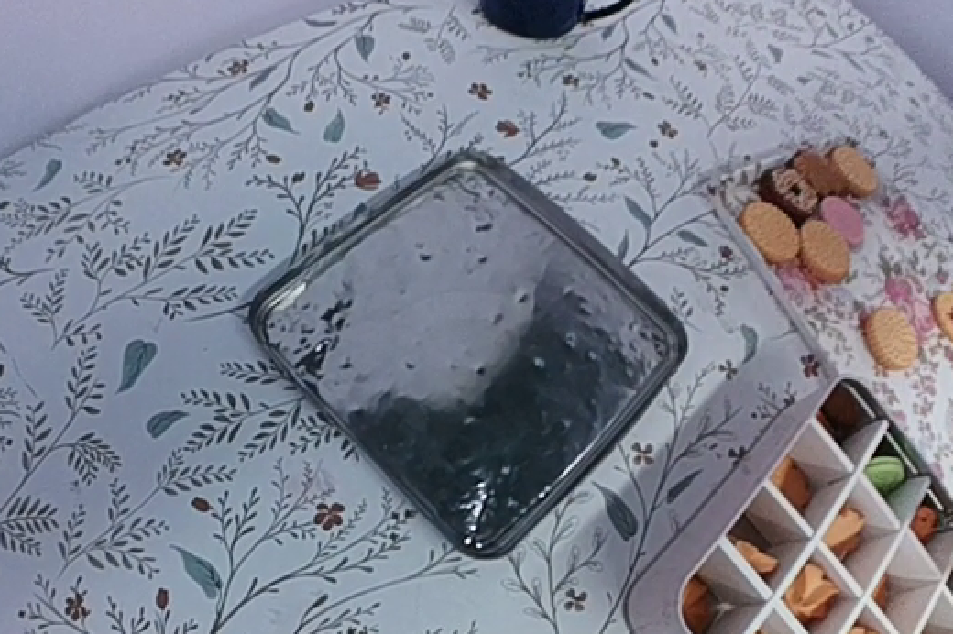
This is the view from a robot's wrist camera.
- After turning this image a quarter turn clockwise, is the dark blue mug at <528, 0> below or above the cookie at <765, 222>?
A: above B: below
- A
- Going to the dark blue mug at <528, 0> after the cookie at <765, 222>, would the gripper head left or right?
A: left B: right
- A
